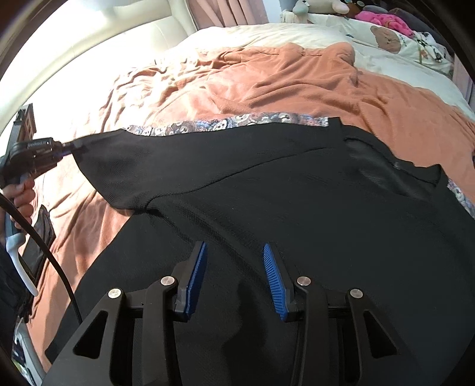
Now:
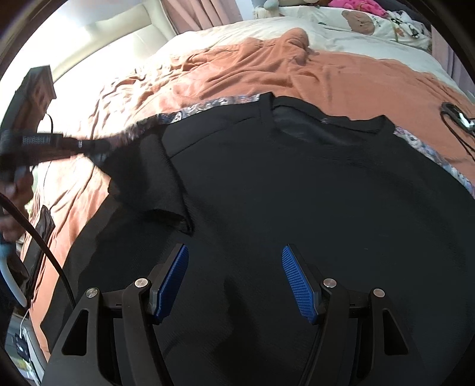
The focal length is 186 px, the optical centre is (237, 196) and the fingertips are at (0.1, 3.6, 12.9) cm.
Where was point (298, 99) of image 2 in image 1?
[370, 134]
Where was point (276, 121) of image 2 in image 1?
[353, 159]
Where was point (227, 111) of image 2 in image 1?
[291, 132]
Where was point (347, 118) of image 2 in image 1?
[412, 164]
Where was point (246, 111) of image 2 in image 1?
[315, 137]
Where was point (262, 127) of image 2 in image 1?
[337, 162]
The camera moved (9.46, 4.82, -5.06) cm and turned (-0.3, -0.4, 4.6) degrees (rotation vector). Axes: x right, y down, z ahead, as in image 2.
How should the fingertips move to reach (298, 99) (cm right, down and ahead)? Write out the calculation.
Match in image 1: (370, 134)
Lens distortion: too large to triangulate
Depth ≈ 25.8 cm
Right of the camera ≈ 9.8 cm
Down from the camera ≈ -15.7 cm
From the fingertips = (right, down, depth) − fingertips = (9.8, -15.7, 25.8) − (0.1, 3.6, 12.9) = (9.7, -19.3, 12.9) cm
Between the fingers? no
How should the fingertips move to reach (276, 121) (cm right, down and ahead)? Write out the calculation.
Match in image 1: (353, 159)
Lens distortion: too large to triangulate
Depth ≈ 26.2 cm
Right of the camera ≈ 5.9 cm
Down from the camera ≈ -11.4 cm
From the fingertips = (right, down, depth) − fingertips = (5.9, -11.4, 26.2) − (0.1, 3.6, 12.9) = (5.8, -15.0, 13.3) cm
Between the fingers? no
